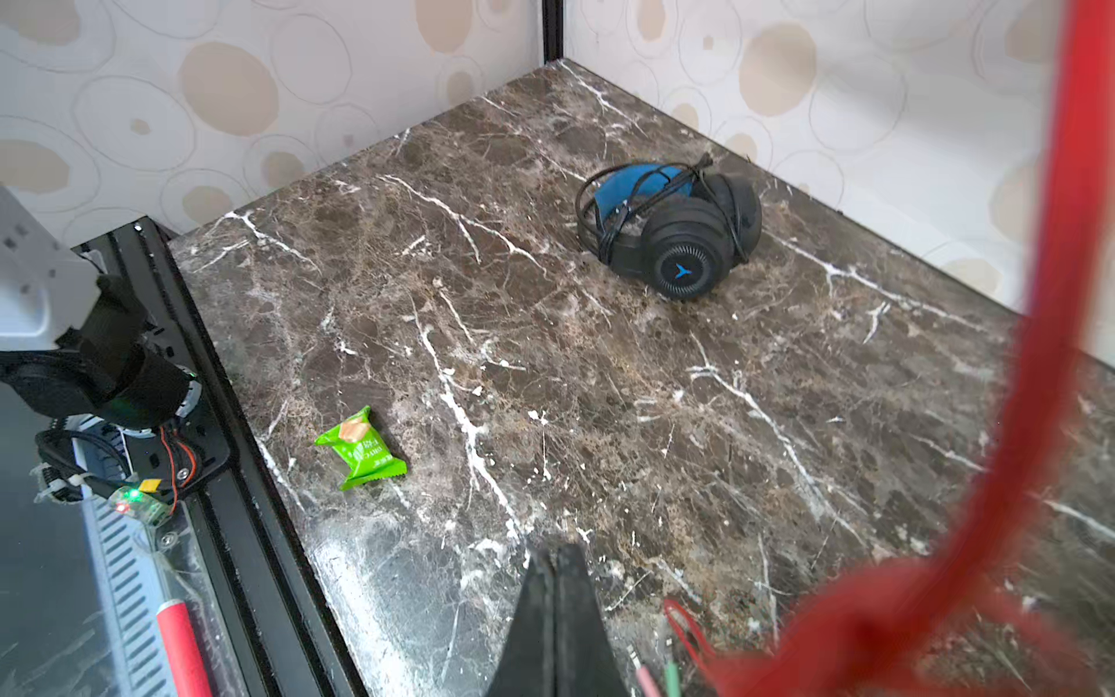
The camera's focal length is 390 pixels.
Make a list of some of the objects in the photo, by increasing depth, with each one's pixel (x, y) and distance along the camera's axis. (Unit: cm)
- green snack packet: [354, 439]; 34.2 cm
- black headphones: [678, 229]; 38.6 cm

